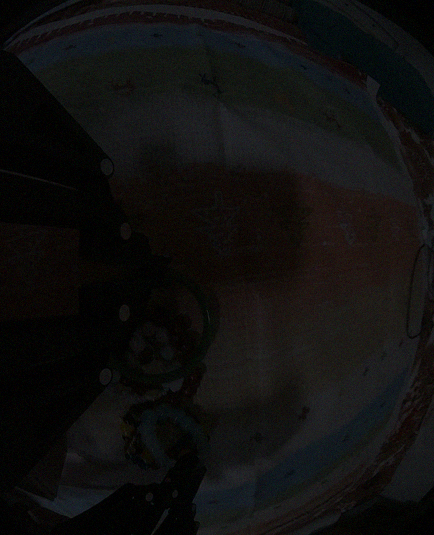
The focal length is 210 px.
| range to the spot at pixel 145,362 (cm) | 12.4 |
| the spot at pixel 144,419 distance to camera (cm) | 11.4 |
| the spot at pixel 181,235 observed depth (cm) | 12.8 |
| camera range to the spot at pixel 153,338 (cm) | 12.5 |
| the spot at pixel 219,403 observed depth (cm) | 13.7 |
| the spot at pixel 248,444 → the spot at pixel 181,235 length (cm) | 19.7 |
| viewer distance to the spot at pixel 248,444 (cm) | 14.2 |
